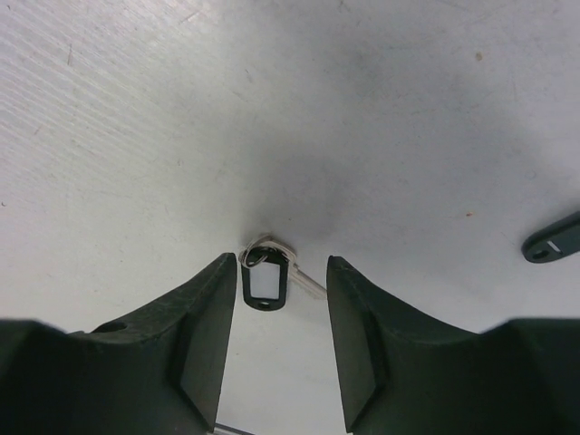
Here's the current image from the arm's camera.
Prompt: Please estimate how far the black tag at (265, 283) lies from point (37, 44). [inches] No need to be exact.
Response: 5 in

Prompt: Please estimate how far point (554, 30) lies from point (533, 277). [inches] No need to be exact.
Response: 5 in

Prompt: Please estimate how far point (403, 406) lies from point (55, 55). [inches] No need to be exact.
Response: 5 in

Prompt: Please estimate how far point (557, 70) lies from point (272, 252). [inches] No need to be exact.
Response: 5 in

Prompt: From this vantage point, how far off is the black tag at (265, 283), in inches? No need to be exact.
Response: 7 in

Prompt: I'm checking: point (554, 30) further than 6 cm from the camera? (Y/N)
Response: Y

